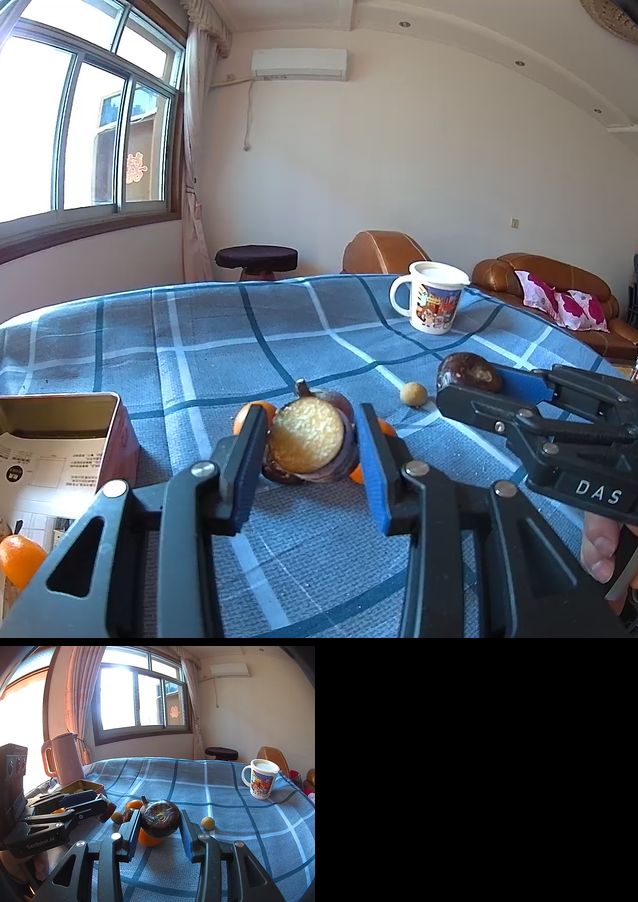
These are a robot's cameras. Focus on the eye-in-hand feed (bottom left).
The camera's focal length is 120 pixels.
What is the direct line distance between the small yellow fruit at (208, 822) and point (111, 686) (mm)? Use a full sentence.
From the small yellow fruit at (208, 822) to point (111, 686) it is 1624 mm.
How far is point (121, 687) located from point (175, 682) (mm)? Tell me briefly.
Straight-line distance, point (121, 687) to point (175, 682): 1105 mm.
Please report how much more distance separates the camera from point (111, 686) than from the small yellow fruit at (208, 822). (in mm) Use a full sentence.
The range offset of point (111, 686) beyond the small yellow fruit at (208, 822) is 835 mm.
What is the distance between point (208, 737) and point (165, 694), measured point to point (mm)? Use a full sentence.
The 3D distance between point (208, 737) and point (165, 694) comes to 1256 mm.
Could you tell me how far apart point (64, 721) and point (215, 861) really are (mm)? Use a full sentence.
Measured in 3D, the distance from point (64, 721) to point (215, 861) is 1328 mm.
